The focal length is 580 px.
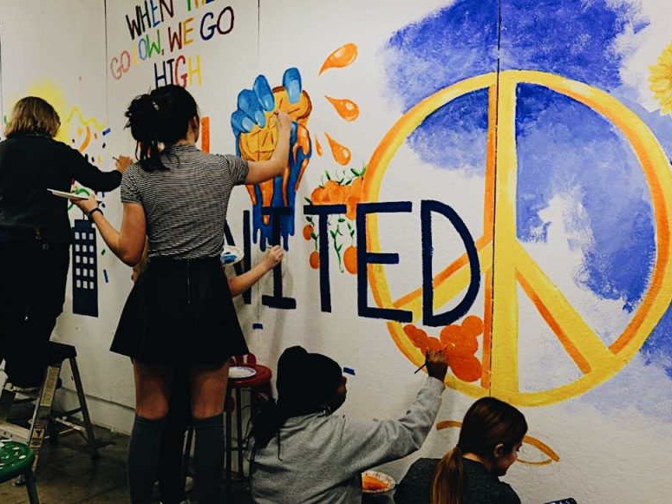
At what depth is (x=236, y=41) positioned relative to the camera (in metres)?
2.66

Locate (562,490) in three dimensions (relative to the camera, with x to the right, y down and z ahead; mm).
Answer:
(734, 773, 1849)

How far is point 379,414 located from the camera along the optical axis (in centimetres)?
226

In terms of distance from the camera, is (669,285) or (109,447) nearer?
(669,285)

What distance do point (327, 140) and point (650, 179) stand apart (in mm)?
1212

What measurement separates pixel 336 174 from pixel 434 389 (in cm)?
95

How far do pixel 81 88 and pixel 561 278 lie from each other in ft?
9.50

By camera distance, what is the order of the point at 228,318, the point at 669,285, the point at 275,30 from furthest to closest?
the point at 275,30 > the point at 228,318 > the point at 669,285

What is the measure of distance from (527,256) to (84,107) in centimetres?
272

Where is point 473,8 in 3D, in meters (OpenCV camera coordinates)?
(0.47, -0.83, 1.95)

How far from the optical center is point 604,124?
1.74 metres

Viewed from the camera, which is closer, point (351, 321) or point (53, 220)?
point (351, 321)

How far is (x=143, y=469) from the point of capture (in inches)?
78.5

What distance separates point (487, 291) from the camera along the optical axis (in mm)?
1965

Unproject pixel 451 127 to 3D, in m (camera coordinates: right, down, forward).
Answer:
(0.40, -0.43, 2.01)

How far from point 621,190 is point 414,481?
1051 millimetres

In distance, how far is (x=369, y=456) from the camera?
166 centimetres

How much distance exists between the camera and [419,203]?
211cm

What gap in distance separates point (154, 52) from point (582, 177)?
2.25 m

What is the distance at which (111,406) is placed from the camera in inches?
132

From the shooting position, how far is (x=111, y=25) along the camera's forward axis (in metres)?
3.21

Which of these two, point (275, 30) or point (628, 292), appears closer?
point (628, 292)

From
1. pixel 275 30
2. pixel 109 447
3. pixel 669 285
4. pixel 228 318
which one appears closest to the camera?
pixel 669 285
